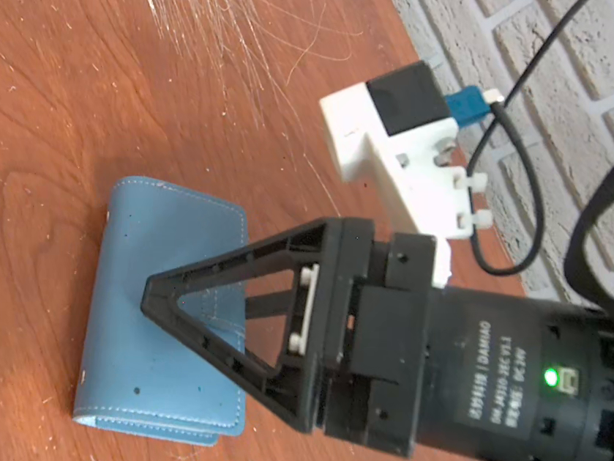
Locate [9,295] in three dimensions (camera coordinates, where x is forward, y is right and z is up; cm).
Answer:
(18.9, -12.8, -2.7)

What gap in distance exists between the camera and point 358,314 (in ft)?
0.553

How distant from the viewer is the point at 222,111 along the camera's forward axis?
0.333 m

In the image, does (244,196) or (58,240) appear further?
(244,196)

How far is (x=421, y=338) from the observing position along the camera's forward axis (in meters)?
0.165

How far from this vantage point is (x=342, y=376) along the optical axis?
0.568 feet

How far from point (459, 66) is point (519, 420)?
505 mm

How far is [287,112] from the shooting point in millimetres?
386

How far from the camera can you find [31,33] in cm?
23.9

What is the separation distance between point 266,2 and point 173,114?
0.167m

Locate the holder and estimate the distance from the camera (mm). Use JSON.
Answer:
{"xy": [141, 375], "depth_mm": 193}

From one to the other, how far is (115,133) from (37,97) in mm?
46

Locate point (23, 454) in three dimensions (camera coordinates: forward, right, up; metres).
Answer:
(0.175, -0.112, -0.085)

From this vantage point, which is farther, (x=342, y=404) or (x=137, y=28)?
(x=137, y=28)

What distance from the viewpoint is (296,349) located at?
0.169 m

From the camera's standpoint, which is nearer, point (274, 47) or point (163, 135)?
point (163, 135)

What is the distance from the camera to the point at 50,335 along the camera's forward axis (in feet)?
0.647

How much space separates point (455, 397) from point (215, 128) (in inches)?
8.29
